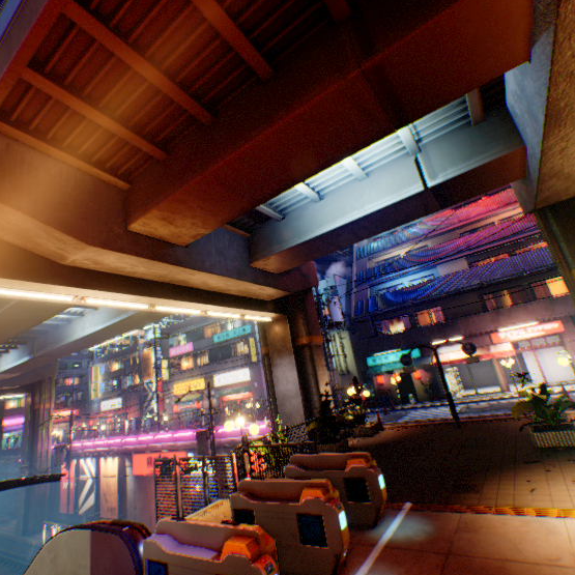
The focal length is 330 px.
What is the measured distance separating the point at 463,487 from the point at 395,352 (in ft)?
67.5

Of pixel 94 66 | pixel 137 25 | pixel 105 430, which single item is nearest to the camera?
pixel 137 25

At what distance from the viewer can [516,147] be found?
899 centimetres

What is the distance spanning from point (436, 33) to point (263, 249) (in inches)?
361

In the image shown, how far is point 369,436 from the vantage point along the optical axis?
15.0 meters

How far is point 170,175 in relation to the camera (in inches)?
332

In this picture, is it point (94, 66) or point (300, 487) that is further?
point (94, 66)

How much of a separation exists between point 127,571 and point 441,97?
9816 mm

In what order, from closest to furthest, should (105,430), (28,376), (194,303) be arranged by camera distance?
(194,303) → (28,376) → (105,430)

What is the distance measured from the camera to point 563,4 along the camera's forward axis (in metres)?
4.32

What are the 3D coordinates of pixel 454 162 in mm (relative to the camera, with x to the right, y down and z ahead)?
(4909, -3722, 9813)

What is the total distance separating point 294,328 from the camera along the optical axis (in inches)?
693

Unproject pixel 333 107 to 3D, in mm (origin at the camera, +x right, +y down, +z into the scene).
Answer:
(880, -3527, 6366)

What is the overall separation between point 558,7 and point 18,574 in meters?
40.9

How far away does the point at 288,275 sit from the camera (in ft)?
52.6

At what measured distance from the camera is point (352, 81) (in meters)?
5.87

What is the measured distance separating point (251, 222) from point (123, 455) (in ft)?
83.3

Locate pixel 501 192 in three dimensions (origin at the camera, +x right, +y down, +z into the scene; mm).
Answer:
(19666, -8834, 30801)

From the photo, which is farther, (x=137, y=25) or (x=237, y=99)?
(x=237, y=99)

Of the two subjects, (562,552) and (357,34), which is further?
(357,34)

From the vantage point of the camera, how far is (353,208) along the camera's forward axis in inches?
450

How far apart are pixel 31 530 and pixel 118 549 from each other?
37.4 m

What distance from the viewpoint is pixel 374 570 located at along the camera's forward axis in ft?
16.5
